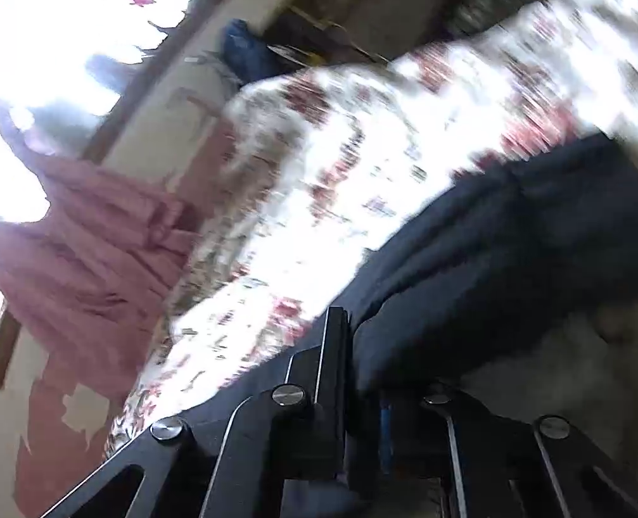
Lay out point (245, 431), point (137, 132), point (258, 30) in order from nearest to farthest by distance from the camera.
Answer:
1. point (245, 431)
2. point (258, 30)
3. point (137, 132)

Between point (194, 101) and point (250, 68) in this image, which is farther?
point (194, 101)

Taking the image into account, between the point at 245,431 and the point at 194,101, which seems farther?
the point at 194,101

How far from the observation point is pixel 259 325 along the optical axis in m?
0.43

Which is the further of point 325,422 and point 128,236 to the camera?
point 128,236

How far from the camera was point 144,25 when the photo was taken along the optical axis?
110.3 centimetres

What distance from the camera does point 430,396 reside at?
7.9cm

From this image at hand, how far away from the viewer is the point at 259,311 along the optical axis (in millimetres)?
465

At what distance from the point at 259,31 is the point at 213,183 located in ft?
1.53

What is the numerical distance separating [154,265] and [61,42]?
88.1 centimetres

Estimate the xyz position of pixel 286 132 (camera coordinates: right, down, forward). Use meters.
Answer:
(-0.073, -0.267, 0.798)

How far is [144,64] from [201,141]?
1.118ft

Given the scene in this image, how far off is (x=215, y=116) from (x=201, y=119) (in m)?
0.04

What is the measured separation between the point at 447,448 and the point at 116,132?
1249 mm

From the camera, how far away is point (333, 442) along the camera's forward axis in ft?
0.23

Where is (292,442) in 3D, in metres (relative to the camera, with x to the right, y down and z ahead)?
(-0.006, 0.036, 0.070)

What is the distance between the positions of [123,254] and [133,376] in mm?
359

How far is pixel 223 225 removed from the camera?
96.4cm

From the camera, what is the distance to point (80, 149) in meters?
1.02

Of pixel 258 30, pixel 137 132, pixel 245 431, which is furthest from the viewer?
pixel 137 132

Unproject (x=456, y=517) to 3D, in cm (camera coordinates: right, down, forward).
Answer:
(1.9, 4.0, 4.7)

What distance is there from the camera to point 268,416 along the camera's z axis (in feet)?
0.23

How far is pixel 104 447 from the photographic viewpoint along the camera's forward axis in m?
1.04
